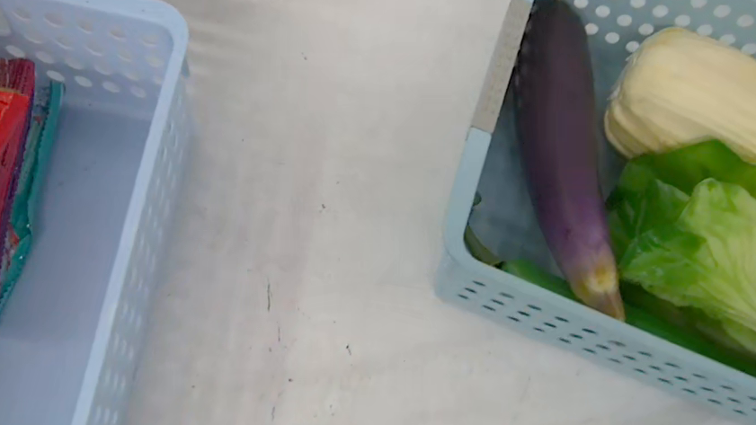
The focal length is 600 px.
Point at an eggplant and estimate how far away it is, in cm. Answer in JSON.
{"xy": [552, 92], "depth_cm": 34.2}
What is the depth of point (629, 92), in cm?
34.8
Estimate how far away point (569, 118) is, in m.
0.336
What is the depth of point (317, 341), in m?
0.331
